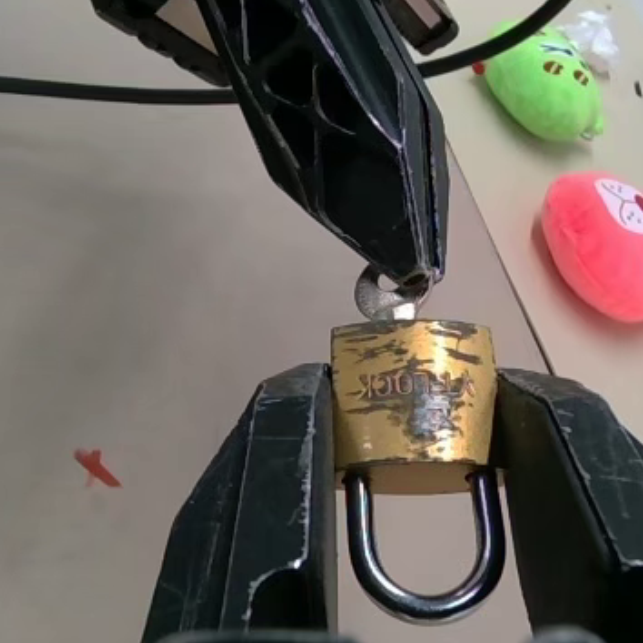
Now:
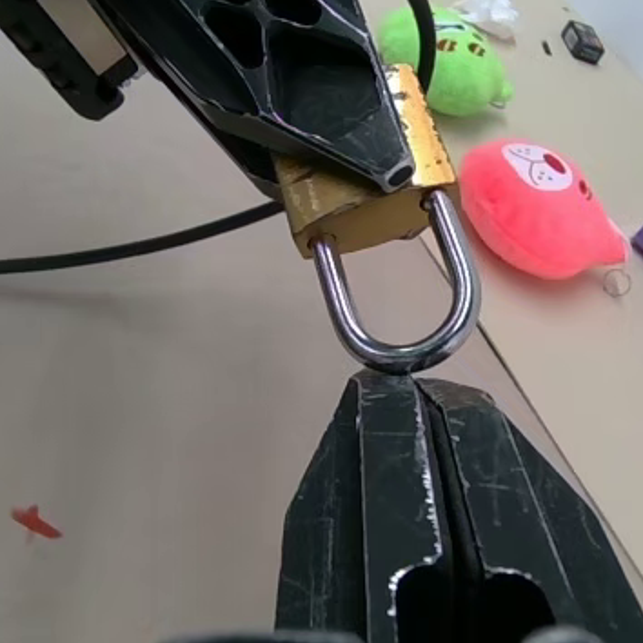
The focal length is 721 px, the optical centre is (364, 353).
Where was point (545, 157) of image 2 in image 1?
[636, 198]
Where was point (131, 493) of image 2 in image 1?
[192, 455]
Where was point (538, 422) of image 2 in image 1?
hidden
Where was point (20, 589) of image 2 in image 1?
[74, 532]
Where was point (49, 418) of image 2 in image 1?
[123, 365]
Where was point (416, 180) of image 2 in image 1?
moved
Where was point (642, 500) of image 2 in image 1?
out of view
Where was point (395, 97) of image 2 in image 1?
moved
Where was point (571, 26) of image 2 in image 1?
out of view
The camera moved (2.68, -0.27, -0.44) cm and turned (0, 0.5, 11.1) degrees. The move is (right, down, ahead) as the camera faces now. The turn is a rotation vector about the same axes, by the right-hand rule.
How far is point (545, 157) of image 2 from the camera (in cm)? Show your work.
In image 1: (636, 198)
Lens distortion: small
Corrected for the turn = (636, 198) rotated by (0, -0.5, -11.1) degrees = (594, 150)
Disparity in x = 594 - 545 = 49 px
Pixels from centre = 594 - 364 = 230 px
Depth = (focal length * move right - pixels from centre * move ahead) / disparity = (721 * 2.68 - 230 * (-0.44)) / 49 = (1932.28 - (-101.2)) / 49 = 2033.48 / 49 = 41.5 cm
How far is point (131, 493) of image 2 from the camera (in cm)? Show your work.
In image 1: (192, 455)
Lens distortion: small
Corrected for the turn = (192, 455) rotated by (0, -0.5, -11.1) degrees = (208, 487)
Disparity in x = 208 - 131 = 77 px
Pixels from centre = 208 - 364 = -156 px
Depth = (focal length * move right - pixels from centre * move ahead) / disparity = (721 * 2.68 - (-156) * (-0.44)) / 77 = (1932.28 - 68.64) / 77 = 1863.64 / 77 = 24.2 cm
